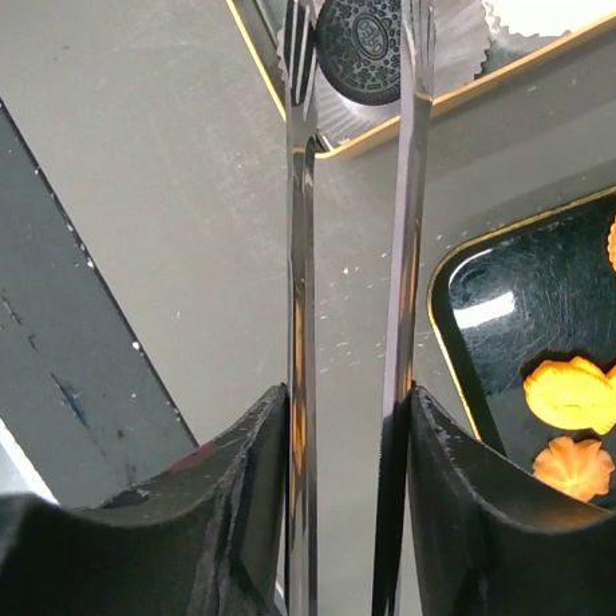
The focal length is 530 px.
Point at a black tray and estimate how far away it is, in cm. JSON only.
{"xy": [512, 335], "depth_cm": 27.6}
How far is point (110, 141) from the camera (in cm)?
27.8
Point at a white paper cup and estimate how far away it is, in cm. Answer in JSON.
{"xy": [450, 38], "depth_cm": 22.4}
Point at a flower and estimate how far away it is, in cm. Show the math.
Position in the image: (572, 465)
Endpoints: (545, 448), (610, 481)
Apparent size = √((610 − 545)² + (481 − 448)²) = 73 px
Physical size ≈ 4.0 cm
Depth = focal length × physical size / apparent size = 530 × 4.0 / 73 = 29.0 cm
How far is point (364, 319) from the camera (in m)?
0.289
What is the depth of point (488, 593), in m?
0.061
